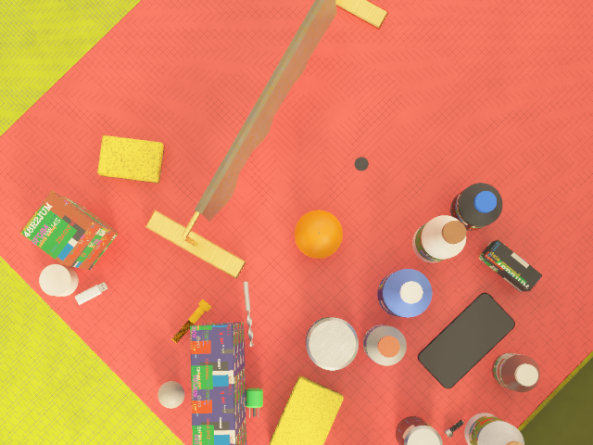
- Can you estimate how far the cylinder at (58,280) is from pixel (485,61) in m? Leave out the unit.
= 0.73
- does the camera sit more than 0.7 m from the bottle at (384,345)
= Yes.
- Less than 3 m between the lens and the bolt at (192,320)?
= Yes.
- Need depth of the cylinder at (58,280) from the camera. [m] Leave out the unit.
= 1.54
